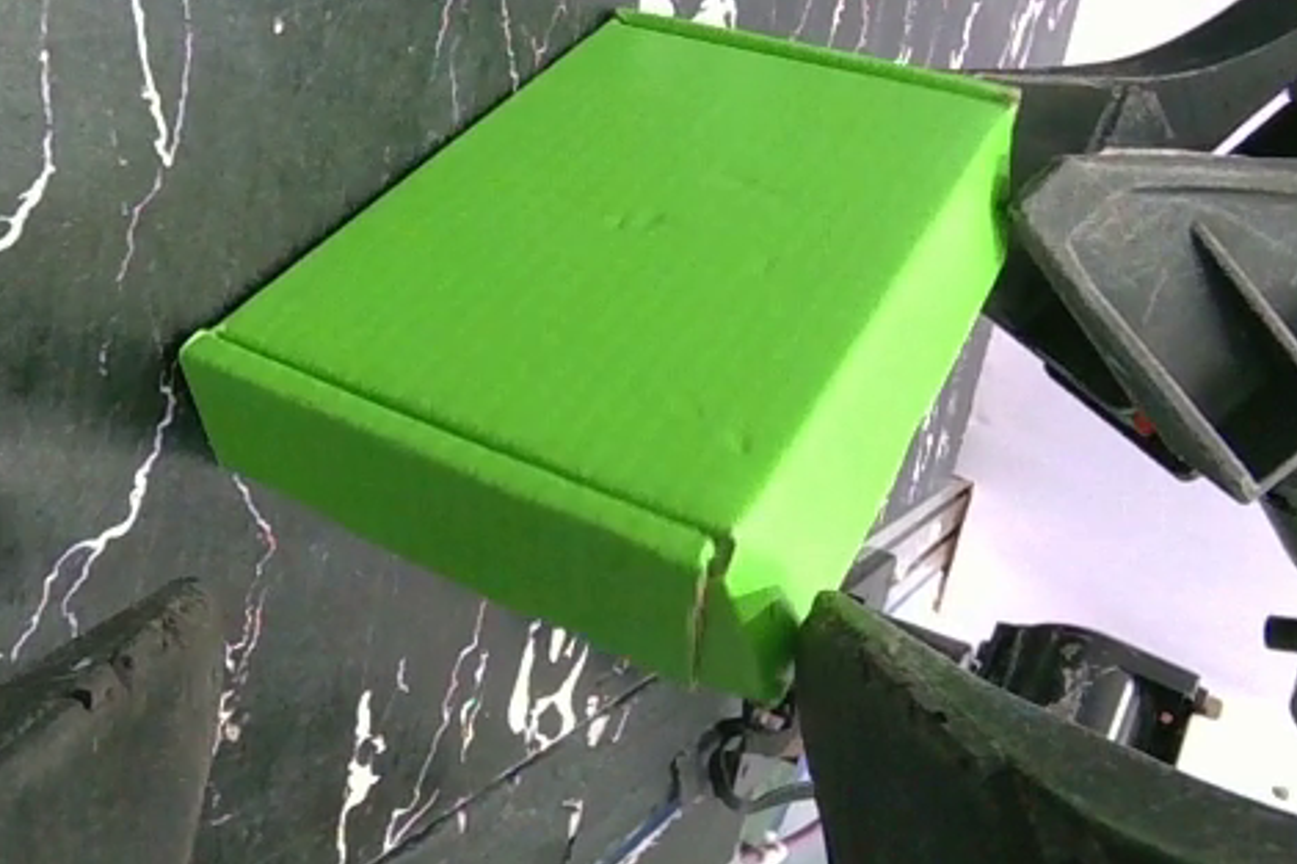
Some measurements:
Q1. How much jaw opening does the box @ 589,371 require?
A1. I'd estimate 88 millimetres.

